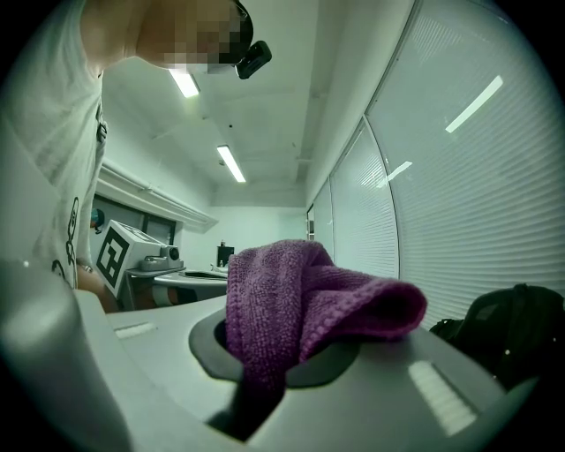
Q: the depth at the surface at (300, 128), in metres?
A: It's roughly 2.18 meters from the lens.
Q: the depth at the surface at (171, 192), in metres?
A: It's roughly 2.52 meters from the lens.
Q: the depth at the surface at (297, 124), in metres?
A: It's roughly 2.10 meters from the lens.
